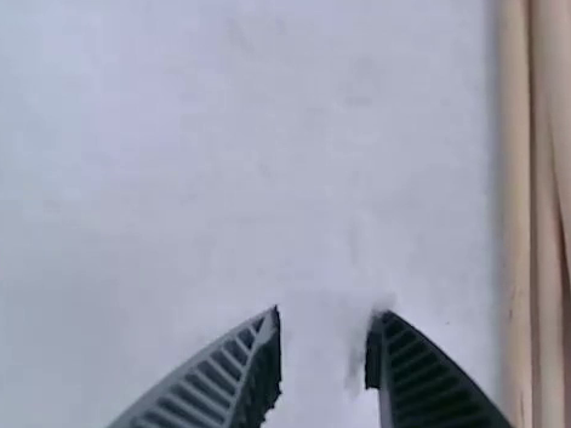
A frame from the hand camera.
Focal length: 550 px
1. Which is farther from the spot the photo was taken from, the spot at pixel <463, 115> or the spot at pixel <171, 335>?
The spot at pixel <171, 335>
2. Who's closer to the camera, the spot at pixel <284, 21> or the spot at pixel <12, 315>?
The spot at pixel <284, 21>
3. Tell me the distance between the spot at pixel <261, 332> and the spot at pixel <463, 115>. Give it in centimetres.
About 6.8 centimeters
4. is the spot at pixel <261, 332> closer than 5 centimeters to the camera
No
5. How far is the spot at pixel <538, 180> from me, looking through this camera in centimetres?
About 12.8 centimeters
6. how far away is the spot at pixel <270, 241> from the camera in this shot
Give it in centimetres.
About 13.8 centimeters
